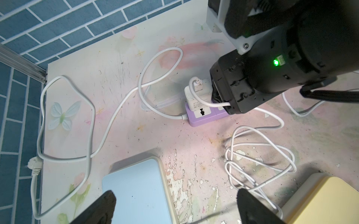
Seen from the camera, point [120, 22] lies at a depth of 40.1 cm.
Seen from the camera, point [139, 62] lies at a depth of 36.9 cm.
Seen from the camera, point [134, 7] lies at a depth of 38.3 cm.
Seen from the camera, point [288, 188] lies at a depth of 22.9 cm.
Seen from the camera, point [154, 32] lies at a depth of 39.3 cm.
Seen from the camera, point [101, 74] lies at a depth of 38.2 cm.
